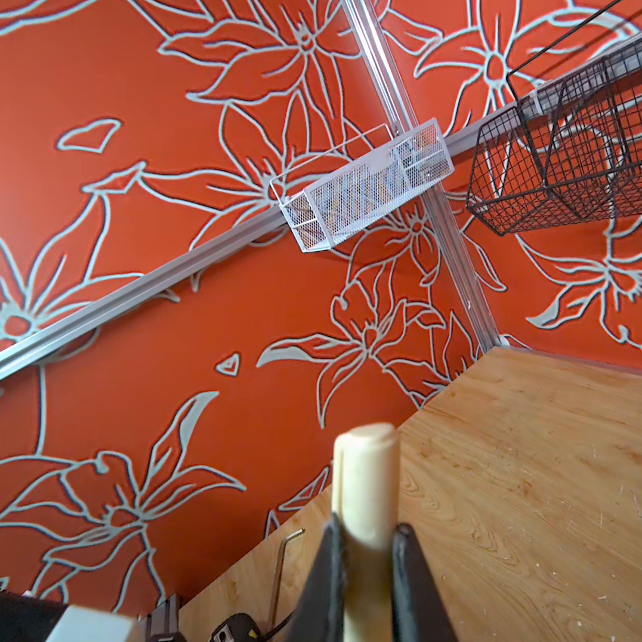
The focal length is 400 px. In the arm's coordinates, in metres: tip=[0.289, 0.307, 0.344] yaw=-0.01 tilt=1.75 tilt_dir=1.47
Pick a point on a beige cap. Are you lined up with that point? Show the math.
Beige cap: pixel (365, 471)
Spot straight below the gripper: (365, 545)
Offset right in the image ≈ 0.009 m
Offset up in the image ≈ -0.006 m, after correcting for the viewing angle (in raw pixels, the point is above the landing spot)
Image right, in the arm's axes = (cos(yaw), sin(yaw)) = (cos(-0.01), sin(-0.01)) = (1.000, -0.010)
Image up, in the arm's axes = (-sin(yaw), cos(yaw)) = (0.010, 1.000)
Move = offset right * image right + offset up * image up = 0.009 * (1.000, -0.010) + (-0.006) * (0.010, 1.000) = (0.009, -0.006) m
New position = tip + move = (0.289, 0.307) + (0.009, -0.006) = (0.298, 0.301) m
Distance to move = sqrt(0.009^2 + (-0.006)^2) = 0.011 m
Lined up (within 0.02 m)? 0.011 < 0.02, so yes
